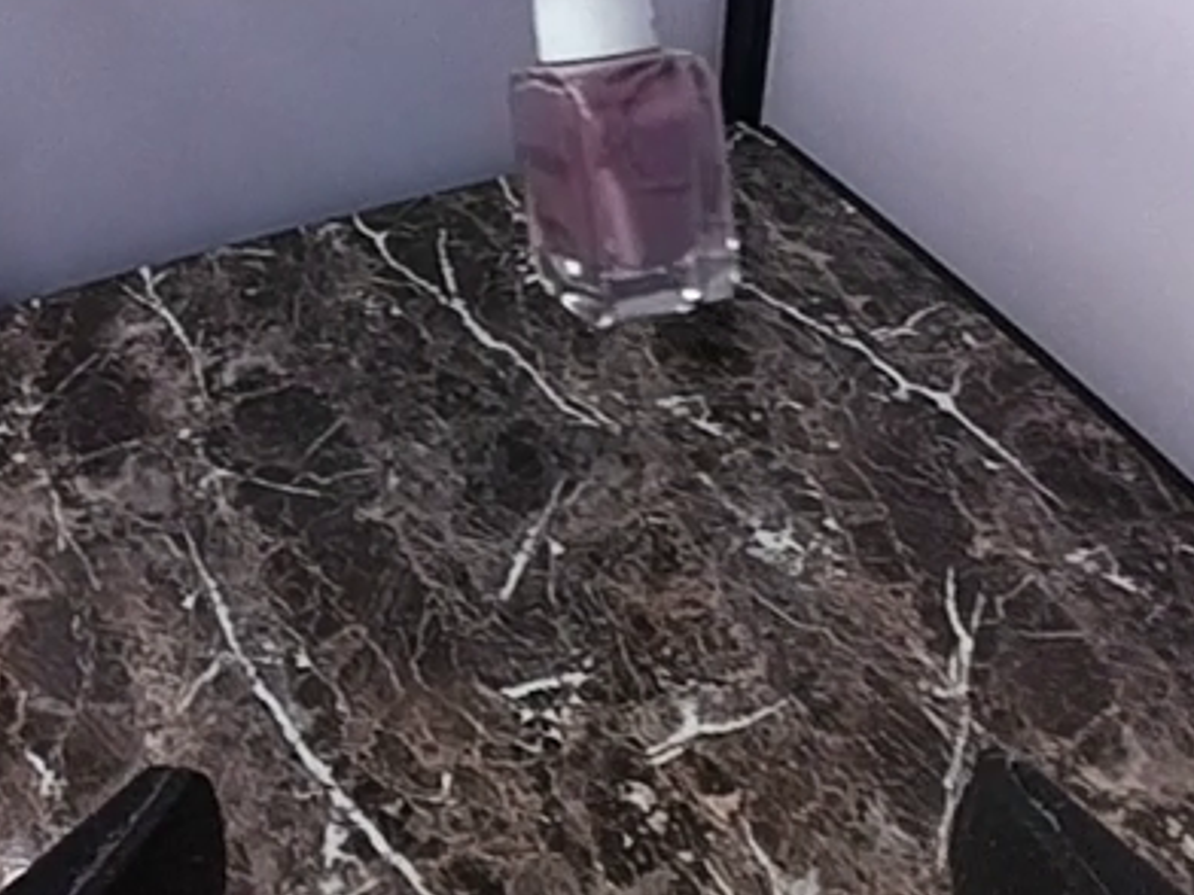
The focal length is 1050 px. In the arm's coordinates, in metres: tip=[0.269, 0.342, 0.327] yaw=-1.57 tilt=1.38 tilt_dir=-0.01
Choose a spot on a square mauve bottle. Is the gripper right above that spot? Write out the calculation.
Square mauve bottle: at (616, 114)
Spot straight below the gripper: below the image
Offset right in the image ~ 0.002 m
Offset up in the image ~ 0.075 m
Image right, in the arm's axes = (cos(yaw), sin(yaw)) = (cos(-1.57), sin(-1.57)) = (0.001, -1.000)
Image up, in the arm's axes = (-sin(yaw), cos(yaw)) = (1.000, 0.001)
Move = offset right * image right + offset up * image up = 0.002 * (0.001, -1.000) + 0.075 * (1.000, 0.001) = (0.075, -0.002) m
Target = tip + move = (0.269, 0.342) + (0.075, -0.002) = (0.344, 0.340) m
Length of the move = sqrt(0.075**2 + (-0.002)**2) = 0.075 m
Lined up (within 0.02 m)? 0.075 >= 0.02, so no
